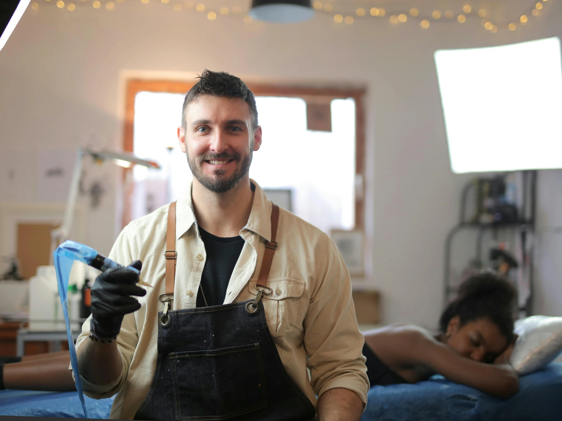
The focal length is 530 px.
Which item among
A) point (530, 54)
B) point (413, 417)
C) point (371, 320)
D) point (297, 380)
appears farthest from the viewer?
point (371, 320)

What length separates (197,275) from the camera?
4.67 ft

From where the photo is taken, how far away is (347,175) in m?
4.35

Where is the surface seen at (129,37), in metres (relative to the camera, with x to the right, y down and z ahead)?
(-1.17, -1.34, 4.08)

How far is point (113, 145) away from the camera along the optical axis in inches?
161

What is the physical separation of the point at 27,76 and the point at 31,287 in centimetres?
201

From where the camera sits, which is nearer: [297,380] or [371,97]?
[297,380]

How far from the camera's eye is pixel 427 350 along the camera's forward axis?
2.22m

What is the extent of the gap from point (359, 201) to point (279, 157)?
2.47 feet

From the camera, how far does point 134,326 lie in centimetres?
142

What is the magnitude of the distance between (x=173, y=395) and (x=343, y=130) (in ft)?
10.9

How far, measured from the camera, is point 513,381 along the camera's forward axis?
207cm

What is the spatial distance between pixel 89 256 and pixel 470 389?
165 cm

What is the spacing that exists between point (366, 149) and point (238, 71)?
1.22 m

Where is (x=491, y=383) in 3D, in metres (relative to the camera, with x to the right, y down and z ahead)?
(0.83, 0.68, 2.07)

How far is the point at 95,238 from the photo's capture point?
13.3ft

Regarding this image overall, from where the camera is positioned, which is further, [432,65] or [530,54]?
[432,65]

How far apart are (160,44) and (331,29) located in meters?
1.36

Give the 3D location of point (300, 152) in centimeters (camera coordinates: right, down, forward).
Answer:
(16, -47, 432)

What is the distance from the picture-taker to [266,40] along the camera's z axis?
4194 mm

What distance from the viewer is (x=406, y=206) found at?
4219 mm

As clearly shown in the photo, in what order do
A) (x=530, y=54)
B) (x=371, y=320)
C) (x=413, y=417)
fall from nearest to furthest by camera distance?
1. (x=413, y=417)
2. (x=530, y=54)
3. (x=371, y=320)

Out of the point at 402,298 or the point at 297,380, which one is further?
the point at 402,298
